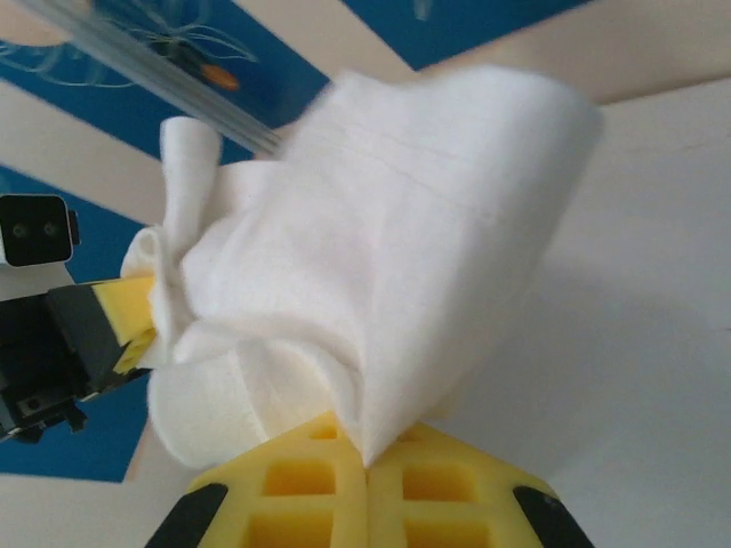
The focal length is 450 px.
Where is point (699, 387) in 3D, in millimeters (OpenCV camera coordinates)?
(248, 84, 328)

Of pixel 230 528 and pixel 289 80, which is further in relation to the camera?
pixel 289 80

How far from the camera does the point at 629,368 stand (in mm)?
366

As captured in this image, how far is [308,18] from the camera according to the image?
1.658 feet

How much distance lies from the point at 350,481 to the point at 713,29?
1.540 feet

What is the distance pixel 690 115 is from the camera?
40.4 centimetres

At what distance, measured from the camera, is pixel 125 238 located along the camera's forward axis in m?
0.712

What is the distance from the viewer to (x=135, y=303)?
9.18 inches

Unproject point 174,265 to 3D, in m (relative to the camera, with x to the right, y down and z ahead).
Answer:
(-0.099, -0.005, 0.235)

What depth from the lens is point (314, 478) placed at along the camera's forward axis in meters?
0.073

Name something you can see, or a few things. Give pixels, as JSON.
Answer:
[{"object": "t-shirt", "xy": [388, 252]}]

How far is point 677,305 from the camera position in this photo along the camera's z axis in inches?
14.07

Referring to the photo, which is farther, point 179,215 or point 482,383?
point 482,383

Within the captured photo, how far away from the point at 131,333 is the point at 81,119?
23.26 inches

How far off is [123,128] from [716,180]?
0.763 meters

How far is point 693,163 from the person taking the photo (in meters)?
0.387

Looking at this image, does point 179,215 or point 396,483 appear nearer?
point 396,483

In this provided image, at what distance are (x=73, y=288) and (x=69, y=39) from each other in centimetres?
59.2
